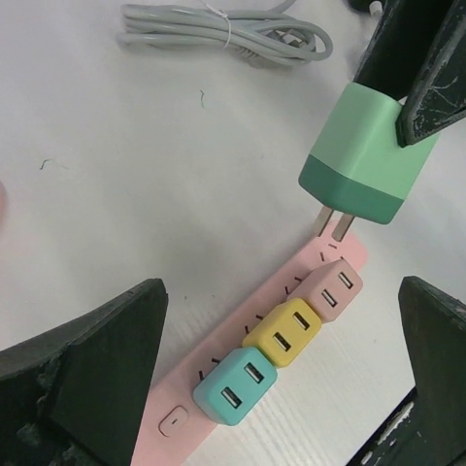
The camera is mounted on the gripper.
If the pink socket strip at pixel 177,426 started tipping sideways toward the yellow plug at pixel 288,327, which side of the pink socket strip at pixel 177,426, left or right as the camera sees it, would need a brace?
right

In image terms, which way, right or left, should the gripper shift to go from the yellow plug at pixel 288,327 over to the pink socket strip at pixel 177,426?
left

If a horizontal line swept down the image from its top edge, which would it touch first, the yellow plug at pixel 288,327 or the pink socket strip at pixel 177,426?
the yellow plug

